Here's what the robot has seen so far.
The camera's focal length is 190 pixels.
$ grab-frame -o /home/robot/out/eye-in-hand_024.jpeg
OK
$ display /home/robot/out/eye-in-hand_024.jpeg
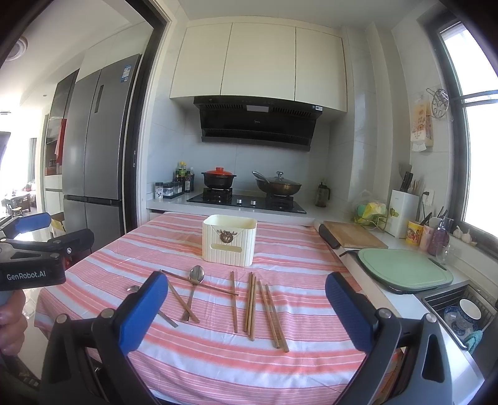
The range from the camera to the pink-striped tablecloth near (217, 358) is twenty-five centimetres.
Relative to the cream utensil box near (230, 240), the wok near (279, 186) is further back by sixty-three centimetres.
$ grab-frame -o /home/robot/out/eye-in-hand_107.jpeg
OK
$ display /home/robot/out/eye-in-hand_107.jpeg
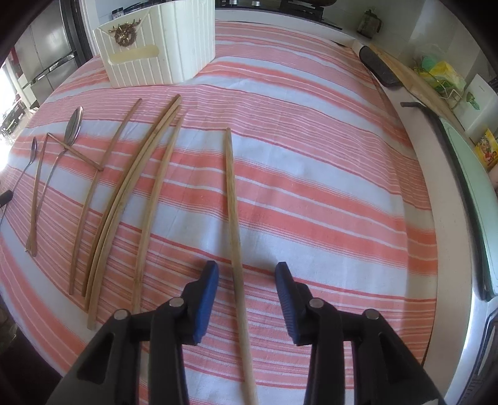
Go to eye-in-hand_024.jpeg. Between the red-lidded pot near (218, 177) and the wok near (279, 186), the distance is forty centimetres.
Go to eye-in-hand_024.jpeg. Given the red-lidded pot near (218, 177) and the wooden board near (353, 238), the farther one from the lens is the red-lidded pot.
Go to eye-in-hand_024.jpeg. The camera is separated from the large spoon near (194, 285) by forty-five centimetres.
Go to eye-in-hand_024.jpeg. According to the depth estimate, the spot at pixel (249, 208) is one hundred thirteen centimetres from the camera.
